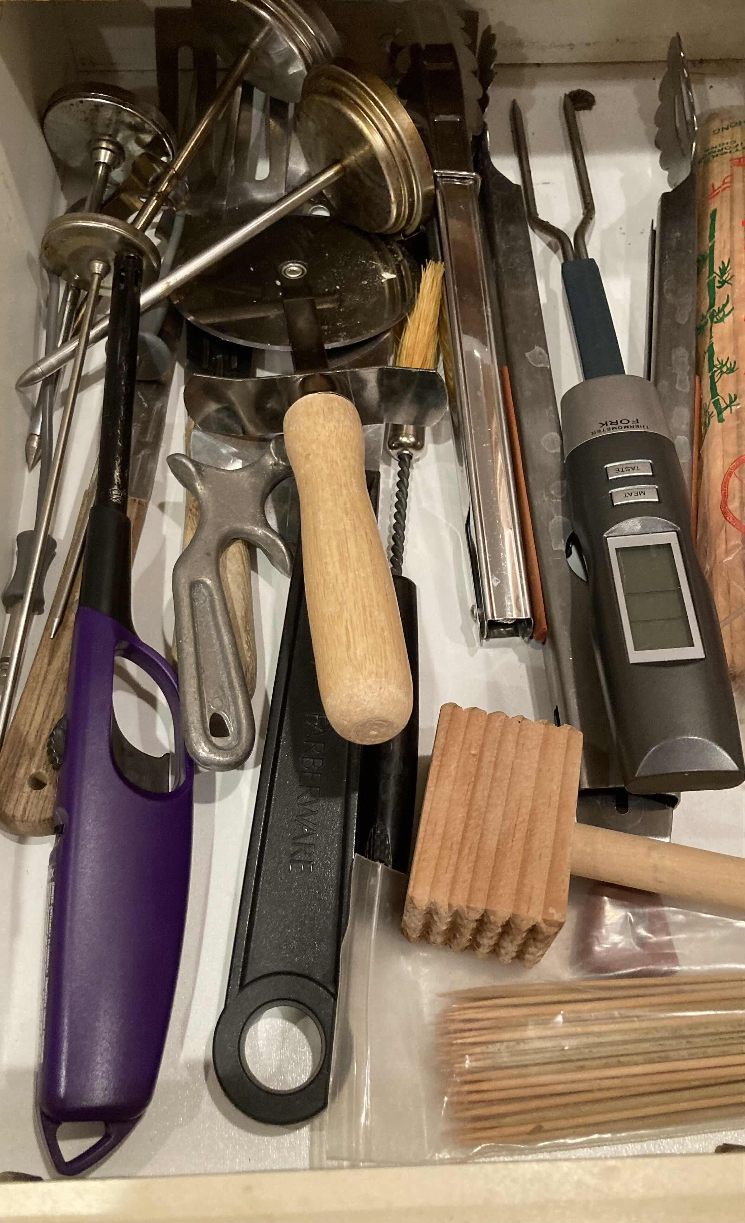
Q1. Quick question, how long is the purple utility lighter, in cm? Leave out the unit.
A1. 23.2

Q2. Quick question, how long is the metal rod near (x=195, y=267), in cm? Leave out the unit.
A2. 13.2

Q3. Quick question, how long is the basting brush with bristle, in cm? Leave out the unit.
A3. 16.8

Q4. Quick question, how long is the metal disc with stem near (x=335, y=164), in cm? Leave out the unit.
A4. 15.9

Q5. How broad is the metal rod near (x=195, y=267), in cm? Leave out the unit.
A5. 0.6

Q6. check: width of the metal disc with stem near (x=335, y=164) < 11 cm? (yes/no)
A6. Yes.

